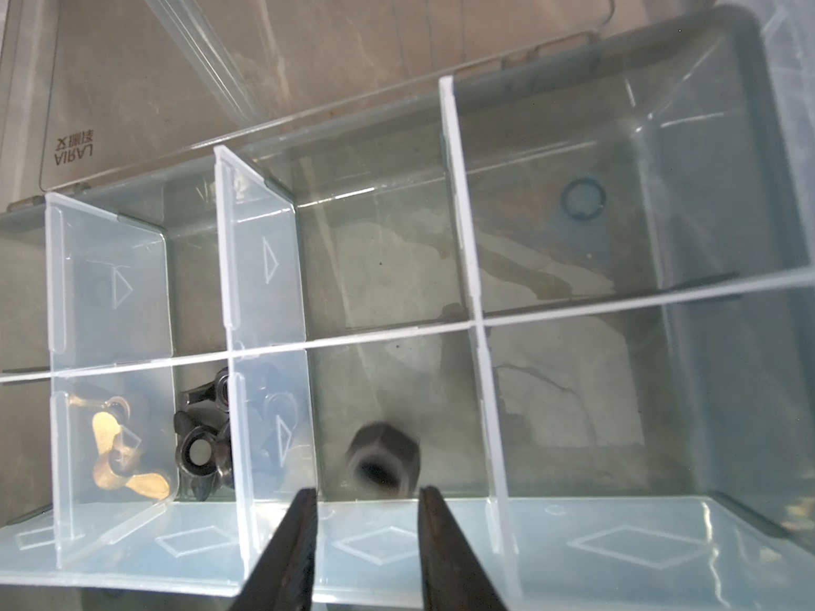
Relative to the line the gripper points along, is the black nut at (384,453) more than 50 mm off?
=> no
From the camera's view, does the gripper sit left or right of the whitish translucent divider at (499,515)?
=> left
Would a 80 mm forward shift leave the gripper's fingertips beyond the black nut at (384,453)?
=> yes
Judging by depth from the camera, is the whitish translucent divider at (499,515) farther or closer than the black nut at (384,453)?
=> closer
